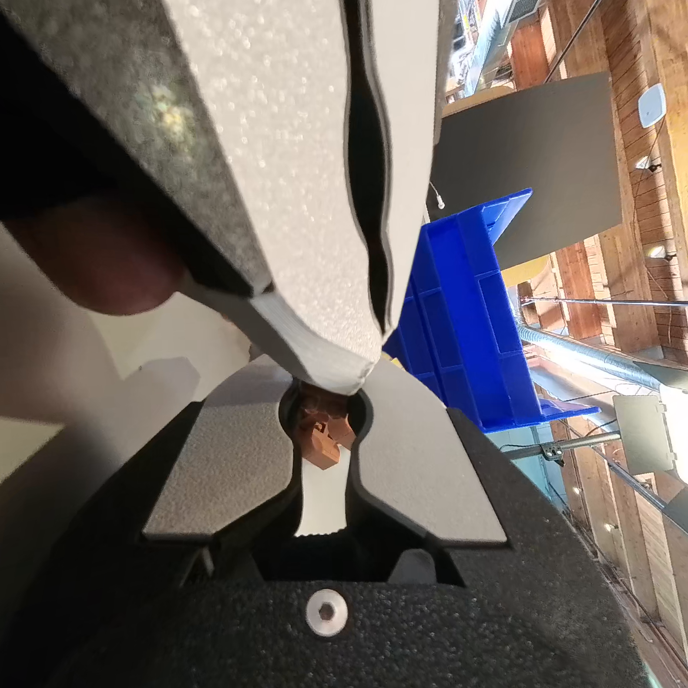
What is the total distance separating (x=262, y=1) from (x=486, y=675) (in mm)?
81

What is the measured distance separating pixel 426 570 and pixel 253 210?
0.06 m

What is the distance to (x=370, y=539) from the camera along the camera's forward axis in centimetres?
7.1

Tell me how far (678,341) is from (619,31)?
3072mm

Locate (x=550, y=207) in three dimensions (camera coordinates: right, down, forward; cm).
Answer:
(38.7, -25.4, 71.2)

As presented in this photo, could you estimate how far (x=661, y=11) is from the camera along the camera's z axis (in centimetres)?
283.8

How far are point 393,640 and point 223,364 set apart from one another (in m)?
0.15

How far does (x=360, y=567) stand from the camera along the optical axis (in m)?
0.10

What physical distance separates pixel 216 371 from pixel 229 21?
0.482 ft

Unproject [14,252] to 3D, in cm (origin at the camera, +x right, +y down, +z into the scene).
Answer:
(-8.9, -2.4, 9.1)

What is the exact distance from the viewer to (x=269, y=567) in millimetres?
107

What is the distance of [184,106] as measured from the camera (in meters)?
0.03

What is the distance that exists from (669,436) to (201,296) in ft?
3.16

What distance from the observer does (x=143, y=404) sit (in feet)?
0.38

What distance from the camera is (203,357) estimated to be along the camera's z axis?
0.16m

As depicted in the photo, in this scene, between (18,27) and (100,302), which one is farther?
(100,302)

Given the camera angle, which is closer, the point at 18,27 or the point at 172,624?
the point at 18,27

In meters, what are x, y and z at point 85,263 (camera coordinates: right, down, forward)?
(-0.033, -0.010, 0.044)

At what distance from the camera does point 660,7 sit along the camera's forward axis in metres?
2.84

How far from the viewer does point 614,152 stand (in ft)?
2.50
